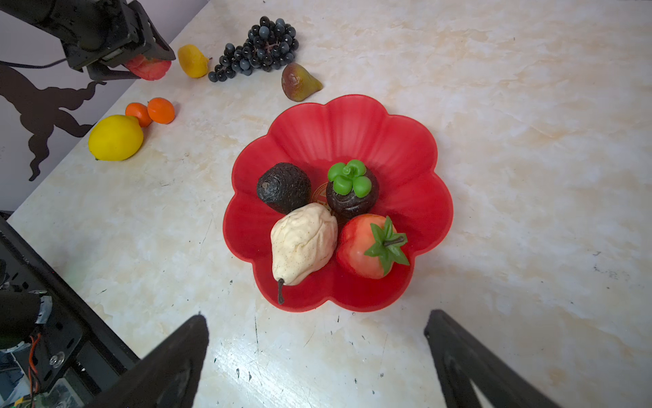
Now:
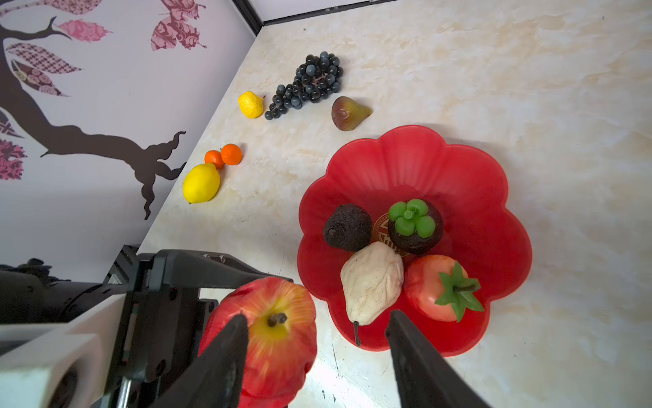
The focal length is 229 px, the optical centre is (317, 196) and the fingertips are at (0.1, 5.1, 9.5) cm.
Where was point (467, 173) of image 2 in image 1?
[404, 143]
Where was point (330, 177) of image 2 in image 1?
[272, 138]
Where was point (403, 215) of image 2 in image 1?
[341, 172]
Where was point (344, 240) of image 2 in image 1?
[278, 195]
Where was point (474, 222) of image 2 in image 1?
[406, 189]
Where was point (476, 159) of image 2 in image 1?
[413, 130]
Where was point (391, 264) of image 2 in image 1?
[325, 223]
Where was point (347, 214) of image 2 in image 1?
[284, 169]
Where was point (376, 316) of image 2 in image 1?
[306, 275]
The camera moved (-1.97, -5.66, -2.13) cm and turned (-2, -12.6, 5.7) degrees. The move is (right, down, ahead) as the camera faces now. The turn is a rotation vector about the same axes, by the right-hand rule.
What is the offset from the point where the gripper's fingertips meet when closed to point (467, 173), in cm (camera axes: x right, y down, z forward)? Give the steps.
In image 1: (404, 143)
Lens distortion: small
With the camera's turn undone = (404, 143) rotated by (2, 12.6, -5.7) degrees = (462, 116)
Parallax in y = 116 - 173 = -57 px
Pixels from centre = 116 - 196 = -80 px
Depth = (focal length * move down - pixels from centre * move ahead) / parallax = (229 * (-5.66) - (-80) * (-2.13)) / (-57) = (-1296.14 - 170.4) / (-57) = -1466.54 / (-57) = 25.7 cm
Right of the camera: about 16.8 cm
Down from the camera: about -2.4 cm
From the fingertips = (right, down, depth) - fingertips = (16.8, -2.4, 25.7) - (0.1, 5.1, 9.5) = (16.7, -7.5, 16.2) cm
Between the fingers? no
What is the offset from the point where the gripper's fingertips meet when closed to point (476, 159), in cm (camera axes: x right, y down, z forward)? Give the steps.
In image 1: (413, 130)
Lens distortion: small
With the camera's turn undone = (413, 130) rotated by (2, 12.6, -5.7) degrees = (472, 99)
Parallax in y = 99 - 159 = -60 px
Pixels from centre = 99 - 196 = -97 px
Depth = (focal length * move down - pixels from centre * move ahead) / parallax = (229 * (-5.66) - (-97) * (-2.13)) / (-60) = (-1296.14 - 206.61) / (-60) = -1502.75 / (-60) = 25.0 cm
Right of the camera: about 17.5 cm
Down from the camera: about -3.8 cm
From the fingertips = (right, down, depth) - fingertips = (17.5, -3.8, 25.0) - (0.1, 5.1, 9.5) = (17.4, -8.9, 15.5) cm
Between the fingers? no
